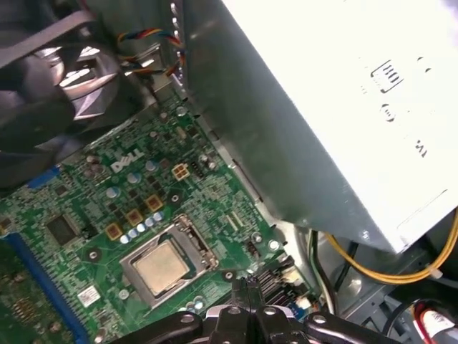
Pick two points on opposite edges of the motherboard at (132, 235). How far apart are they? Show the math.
Physical size: about 16.5 cm
Edges: (44, 293), (233, 171)
Size in the image = sqrt((233 - 44)^2 + (293 - 171)^2) = 225 px
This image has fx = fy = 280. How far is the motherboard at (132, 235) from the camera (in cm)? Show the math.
Distance = focal length * physical size / size in the image = 280 * 16.5 / 225 = 20.5 cm
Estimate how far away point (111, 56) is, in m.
0.117
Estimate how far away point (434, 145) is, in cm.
9.9
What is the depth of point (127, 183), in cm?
22.4
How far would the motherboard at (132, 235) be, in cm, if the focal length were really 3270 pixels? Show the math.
Distance = focal length * physical size / size in the image = 3270 * 16.5 / 225 = 239.8 cm
